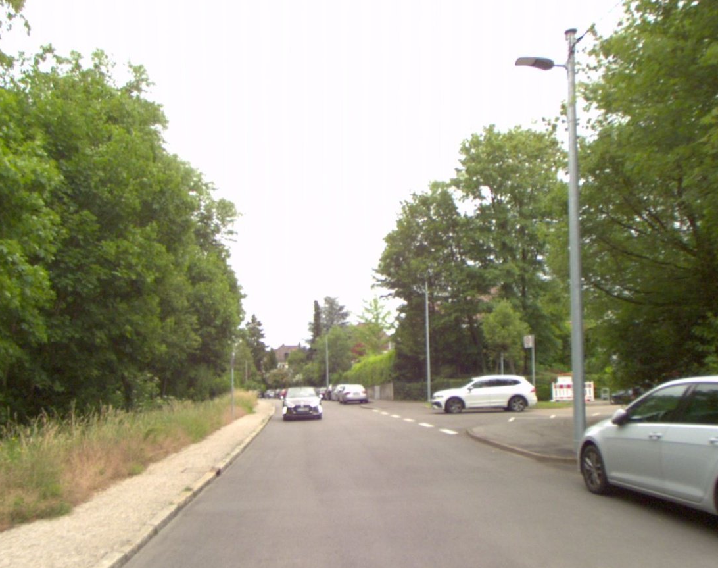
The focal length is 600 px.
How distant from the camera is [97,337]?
14.0 m

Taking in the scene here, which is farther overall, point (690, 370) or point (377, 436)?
point (377, 436)

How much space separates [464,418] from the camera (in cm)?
2332

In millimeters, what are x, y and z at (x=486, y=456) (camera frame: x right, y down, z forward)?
(2546, 3479, 11816)

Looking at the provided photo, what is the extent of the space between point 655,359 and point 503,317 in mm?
14707

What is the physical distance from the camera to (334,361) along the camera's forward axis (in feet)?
256

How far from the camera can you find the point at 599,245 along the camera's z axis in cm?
1395

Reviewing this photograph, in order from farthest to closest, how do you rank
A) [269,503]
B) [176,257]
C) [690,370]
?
[176,257] → [690,370] → [269,503]

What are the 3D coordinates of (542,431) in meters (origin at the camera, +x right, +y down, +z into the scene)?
(4.86, 3.94, 15.73)

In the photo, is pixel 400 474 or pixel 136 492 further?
pixel 400 474

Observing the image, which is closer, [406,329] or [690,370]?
[690,370]

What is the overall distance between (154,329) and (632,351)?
12895 mm

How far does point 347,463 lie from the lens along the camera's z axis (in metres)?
11.7

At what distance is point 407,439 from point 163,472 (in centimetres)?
726

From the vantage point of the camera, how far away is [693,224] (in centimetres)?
1380

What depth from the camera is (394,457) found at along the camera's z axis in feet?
40.3

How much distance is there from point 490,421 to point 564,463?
11597 millimetres

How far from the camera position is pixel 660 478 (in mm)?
5809

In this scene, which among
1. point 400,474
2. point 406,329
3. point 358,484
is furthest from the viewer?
point 406,329

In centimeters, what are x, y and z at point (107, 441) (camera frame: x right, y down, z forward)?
(-454, 283, 1027)

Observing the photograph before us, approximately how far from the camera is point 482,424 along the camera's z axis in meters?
20.4

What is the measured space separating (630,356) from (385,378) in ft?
109

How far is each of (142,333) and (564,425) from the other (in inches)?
482
